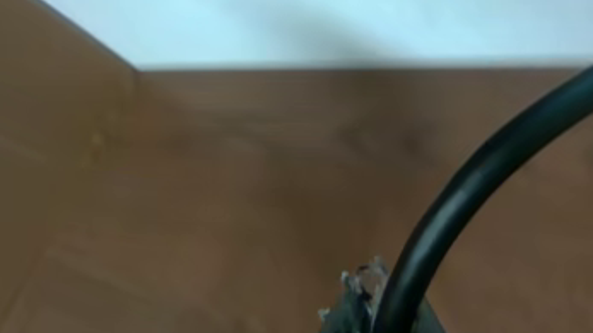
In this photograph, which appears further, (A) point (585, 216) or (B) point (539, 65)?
(B) point (539, 65)

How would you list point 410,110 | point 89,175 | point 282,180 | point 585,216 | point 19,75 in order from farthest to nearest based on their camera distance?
point 89,175 > point 19,75 > point 282,180 > point 410,110 > point 585,216

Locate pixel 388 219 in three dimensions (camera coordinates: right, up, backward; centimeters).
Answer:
(10.2, -5.8, -60.3)

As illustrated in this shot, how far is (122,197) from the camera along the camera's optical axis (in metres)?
0.914

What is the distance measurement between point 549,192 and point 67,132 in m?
0.783

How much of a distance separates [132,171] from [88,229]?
112mm

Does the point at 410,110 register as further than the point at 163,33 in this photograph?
No

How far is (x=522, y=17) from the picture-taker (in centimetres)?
51.5

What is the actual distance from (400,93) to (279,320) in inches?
11.88

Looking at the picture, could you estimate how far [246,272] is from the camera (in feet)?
2.265

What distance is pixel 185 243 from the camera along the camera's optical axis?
2.551 ft

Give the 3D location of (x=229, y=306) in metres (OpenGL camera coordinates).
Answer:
(-0.076, -0.166, -0.684)

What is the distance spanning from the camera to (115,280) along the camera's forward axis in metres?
0.830

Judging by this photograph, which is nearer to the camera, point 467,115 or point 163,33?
point 467,115

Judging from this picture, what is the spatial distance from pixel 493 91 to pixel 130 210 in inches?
22.44

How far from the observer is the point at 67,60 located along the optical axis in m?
0.964

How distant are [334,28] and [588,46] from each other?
0.290 metres

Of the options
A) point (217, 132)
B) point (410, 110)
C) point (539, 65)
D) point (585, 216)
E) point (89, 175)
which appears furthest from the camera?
point (89, 175)

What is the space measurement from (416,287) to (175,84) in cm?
93.1

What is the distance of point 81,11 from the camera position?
89.3 centimetres

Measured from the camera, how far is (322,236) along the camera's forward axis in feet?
2.119

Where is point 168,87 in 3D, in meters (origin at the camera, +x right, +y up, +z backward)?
(-0.215, 0.136, -0.982)

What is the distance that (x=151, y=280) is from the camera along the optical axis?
0.785 meters
